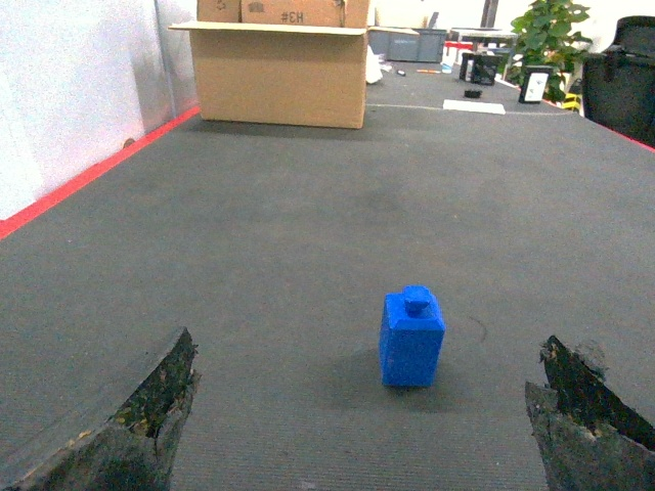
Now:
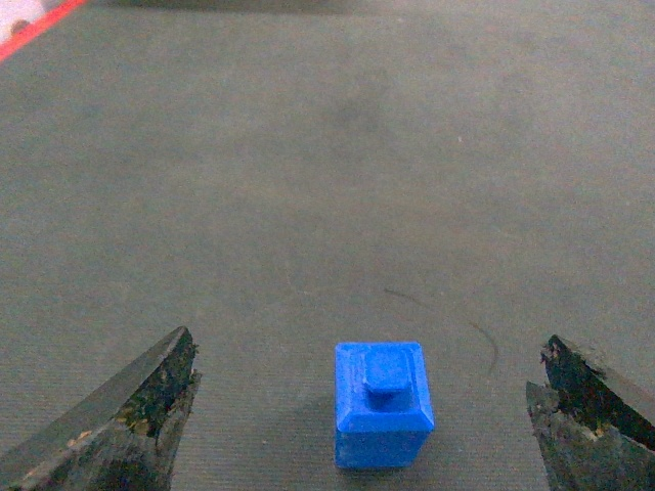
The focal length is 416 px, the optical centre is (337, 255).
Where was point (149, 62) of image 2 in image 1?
[226, 165]
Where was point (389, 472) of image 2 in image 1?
[417, 387]
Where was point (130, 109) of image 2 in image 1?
[217, 192]
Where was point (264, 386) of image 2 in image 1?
[331, 342]
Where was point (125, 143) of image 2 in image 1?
[217, 212]
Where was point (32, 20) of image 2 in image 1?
[137, 139]
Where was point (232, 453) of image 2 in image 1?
[315, 374]
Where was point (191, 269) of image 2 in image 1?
[275, 281]
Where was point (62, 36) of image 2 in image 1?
[161, 148]
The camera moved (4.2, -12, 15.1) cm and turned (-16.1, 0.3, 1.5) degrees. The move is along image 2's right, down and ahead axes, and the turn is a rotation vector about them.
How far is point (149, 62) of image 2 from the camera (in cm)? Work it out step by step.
Same point in image 1: (226, 165)
Lens distortion: small
Corrected for the turn = (226, 165) rotated by (16.1, -0.3, -1.5) degrees = (207, 34)
Disparity in x = 207 - 149 = 58 px
Pixels from centre = 207 - 337 = -130 px
Depth = (focal length × move right - pixels from centre × move ahead) / disparity = (416 × 4.2 - (-130) × 15.1) / 58 = (1747.2 - (-1963)) / 58 = 3710.2 / 58 = 64.0 cm
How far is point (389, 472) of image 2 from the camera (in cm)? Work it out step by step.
Same point in image 1: (417, 387)
Lens distortion: small
Corrected for the turn = (417, 387) rotated by (16.1, -0.3, -1.5) degrees = (413, 264)
Disparity in y = 264 - 472 = -208 px
Pixels from centre = 264 - 255 = 9 px
Depth = (focal length × move down - pixels from centre × move ahead) / disparity = (416 × (-12) - 9 × 15.1) / (-208) = (-4992 - 135.9) / (-208) = -5127.9 / (-208) = 24.7 cm
